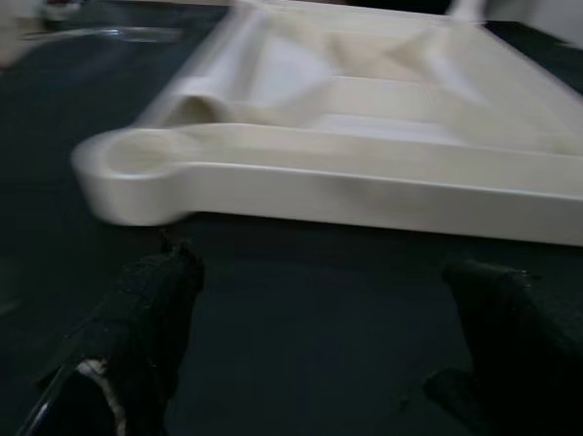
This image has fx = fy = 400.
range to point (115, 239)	20 centimetres
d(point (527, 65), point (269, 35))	26 centimetres
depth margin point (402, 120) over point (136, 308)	26 centimetres
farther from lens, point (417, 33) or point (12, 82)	point (417, 33)
